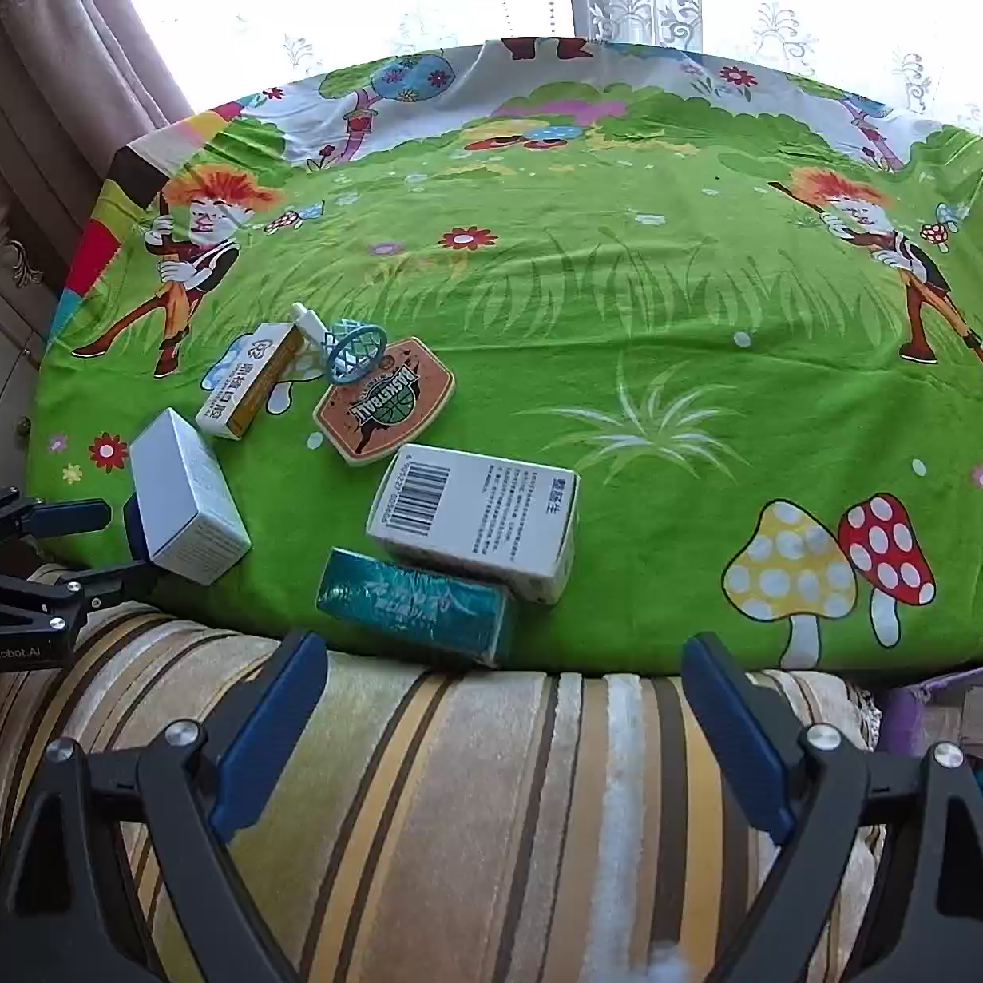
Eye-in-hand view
### Camera distance of the striped cushion at column 458, row 839?
Depth: 0.100m.

### what length is the barcode box at column 478, row 520
It's 0.072m long.

### More than 0.06m wide: is that true of the teal box at column 418, row 604? True or false?
false

### With the gripper opened to 0.02m, will the barcode box at column 478, row 520 fit between the fingers? True or false?
false

### Find the depth of the white box at column 187, row 504.
0.184m.

### How far from the camera would you say the teal box at column 418, row 604 is?
About 0.164m from the camera.

